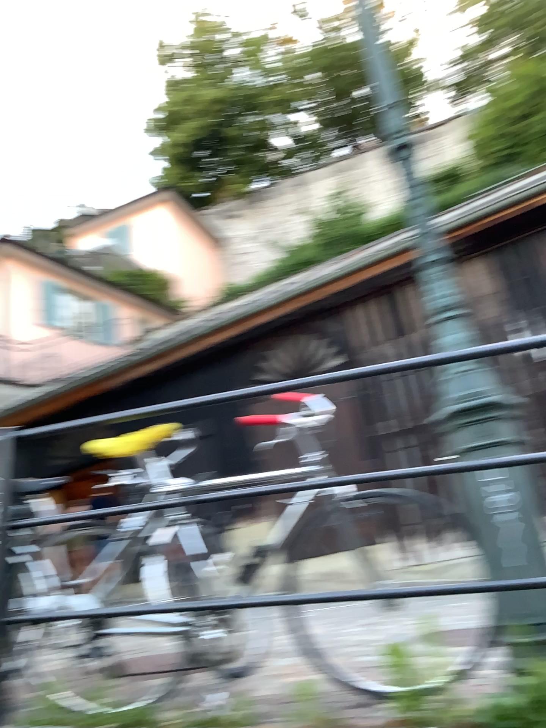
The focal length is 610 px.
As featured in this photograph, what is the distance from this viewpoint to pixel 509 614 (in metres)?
1.71

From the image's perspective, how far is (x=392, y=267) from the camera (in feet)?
7.21

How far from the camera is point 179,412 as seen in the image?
1.94 meters

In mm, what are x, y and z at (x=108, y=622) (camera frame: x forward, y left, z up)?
(2107, 569, -927)

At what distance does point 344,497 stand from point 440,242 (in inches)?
36.8

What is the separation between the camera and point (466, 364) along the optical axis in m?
1.88

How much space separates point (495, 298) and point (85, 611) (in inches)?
68.5

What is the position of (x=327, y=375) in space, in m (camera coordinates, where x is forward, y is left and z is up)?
(1.85, -0.17, -0.06)

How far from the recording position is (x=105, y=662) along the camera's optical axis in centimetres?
288

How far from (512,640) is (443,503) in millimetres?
402

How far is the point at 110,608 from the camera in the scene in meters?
2.05

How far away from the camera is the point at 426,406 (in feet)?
6.19

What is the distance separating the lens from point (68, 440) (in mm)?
2076

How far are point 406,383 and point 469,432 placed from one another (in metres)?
0.24

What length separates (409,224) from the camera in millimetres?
2197

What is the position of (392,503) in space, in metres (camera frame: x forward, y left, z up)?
(1.90, -0.38, -0.46)

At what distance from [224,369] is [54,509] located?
72 centimetres
